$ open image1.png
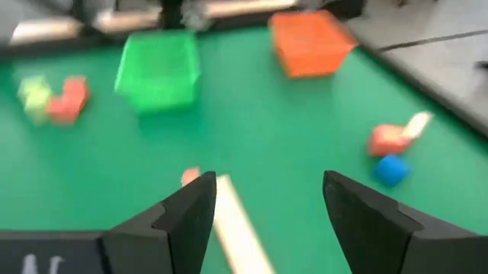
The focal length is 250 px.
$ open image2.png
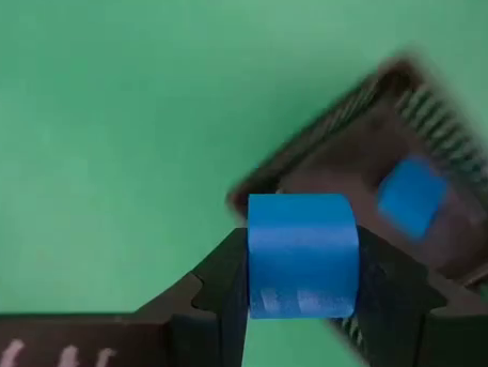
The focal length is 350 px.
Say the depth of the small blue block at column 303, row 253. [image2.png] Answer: Around 0.088 meters
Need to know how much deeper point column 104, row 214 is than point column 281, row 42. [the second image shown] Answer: Around 0.061 meters
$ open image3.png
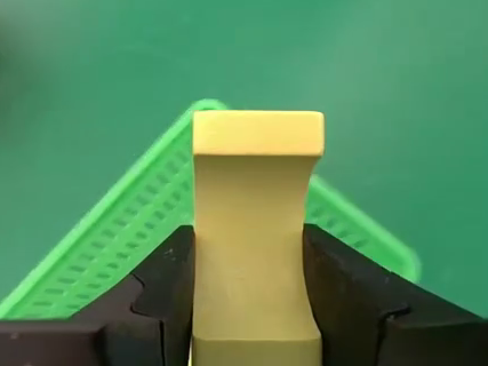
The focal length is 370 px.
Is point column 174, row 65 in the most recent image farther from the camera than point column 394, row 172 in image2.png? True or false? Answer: True
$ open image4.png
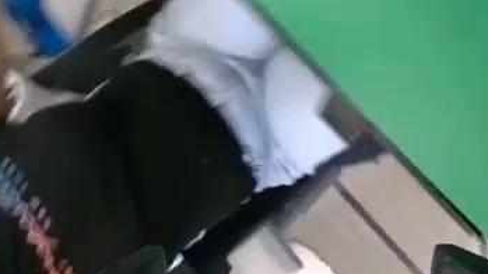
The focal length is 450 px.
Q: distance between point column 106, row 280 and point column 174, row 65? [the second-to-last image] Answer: Around 0.138 meters
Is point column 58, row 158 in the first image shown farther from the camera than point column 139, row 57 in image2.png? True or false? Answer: True
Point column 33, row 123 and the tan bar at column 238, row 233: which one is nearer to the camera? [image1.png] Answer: The tan bar at column 238, row 233
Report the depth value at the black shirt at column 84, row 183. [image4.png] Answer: Around 0.634 meters
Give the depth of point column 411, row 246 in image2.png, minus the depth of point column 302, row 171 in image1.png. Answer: -0.103 meters
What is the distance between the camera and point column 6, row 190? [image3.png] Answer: Around 0.211 meters
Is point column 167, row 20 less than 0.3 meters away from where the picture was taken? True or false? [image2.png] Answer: True
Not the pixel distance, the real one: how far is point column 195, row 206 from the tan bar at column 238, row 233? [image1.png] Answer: Around 0.189 meters
